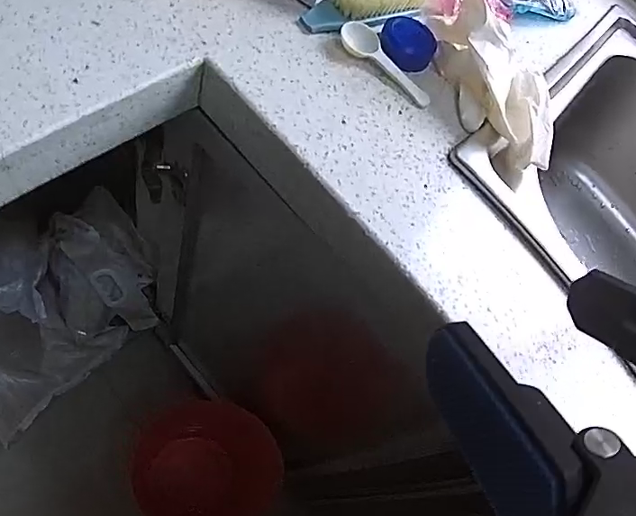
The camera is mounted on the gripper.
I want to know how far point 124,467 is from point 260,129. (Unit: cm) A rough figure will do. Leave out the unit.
83

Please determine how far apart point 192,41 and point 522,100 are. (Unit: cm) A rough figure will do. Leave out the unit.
24

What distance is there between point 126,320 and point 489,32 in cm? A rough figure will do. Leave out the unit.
73

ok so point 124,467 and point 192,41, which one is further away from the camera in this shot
point 124,467

